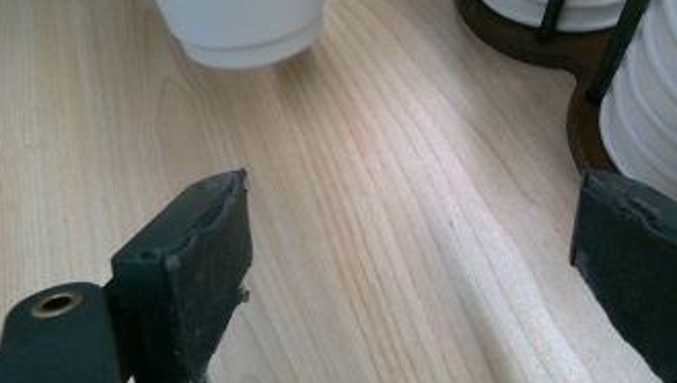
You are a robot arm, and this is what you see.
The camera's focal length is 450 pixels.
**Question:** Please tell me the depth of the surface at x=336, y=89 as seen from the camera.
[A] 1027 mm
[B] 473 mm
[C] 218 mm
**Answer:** [C] 218 mm

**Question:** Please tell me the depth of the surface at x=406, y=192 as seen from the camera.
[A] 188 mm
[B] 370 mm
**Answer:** [A] 188 mm

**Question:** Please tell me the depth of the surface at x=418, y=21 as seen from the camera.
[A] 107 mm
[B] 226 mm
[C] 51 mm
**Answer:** [B] 226 mm

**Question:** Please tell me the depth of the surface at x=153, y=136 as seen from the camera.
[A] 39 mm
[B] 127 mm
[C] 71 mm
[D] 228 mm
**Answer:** [D] 228 mm

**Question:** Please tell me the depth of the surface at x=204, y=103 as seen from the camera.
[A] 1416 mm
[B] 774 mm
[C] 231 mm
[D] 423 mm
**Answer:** [C] 231 mm

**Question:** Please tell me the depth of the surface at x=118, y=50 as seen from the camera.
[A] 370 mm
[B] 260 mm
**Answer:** [B] 260 mm

